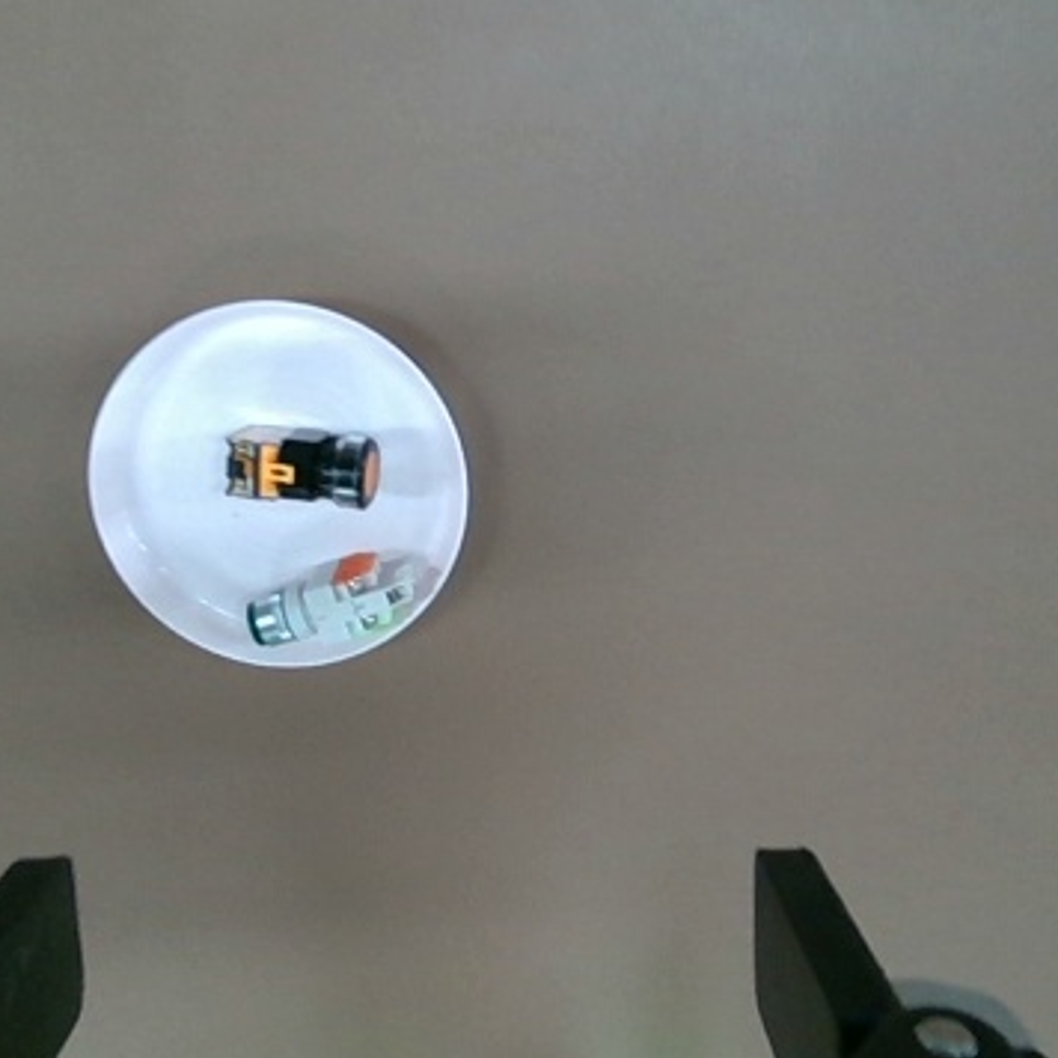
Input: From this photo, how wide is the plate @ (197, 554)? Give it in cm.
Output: 18.4
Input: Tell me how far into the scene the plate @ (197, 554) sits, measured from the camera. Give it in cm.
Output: 57.9
